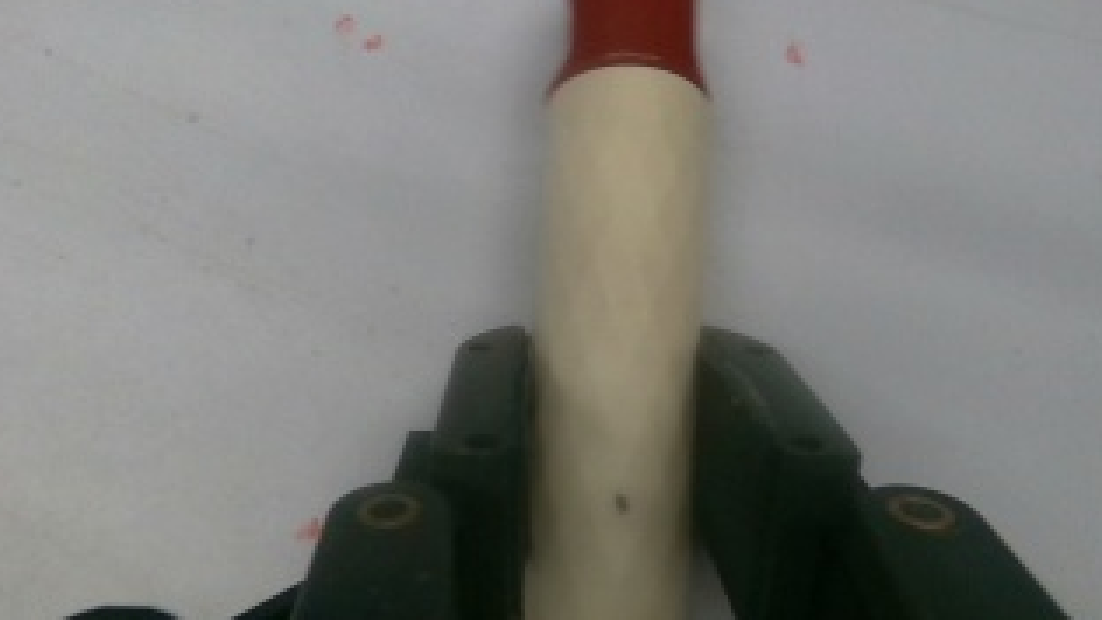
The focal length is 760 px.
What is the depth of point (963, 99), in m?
0.128
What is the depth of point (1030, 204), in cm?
12.3
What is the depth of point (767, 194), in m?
0.123
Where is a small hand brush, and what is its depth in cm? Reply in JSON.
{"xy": [613, 355], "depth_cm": 8.7}
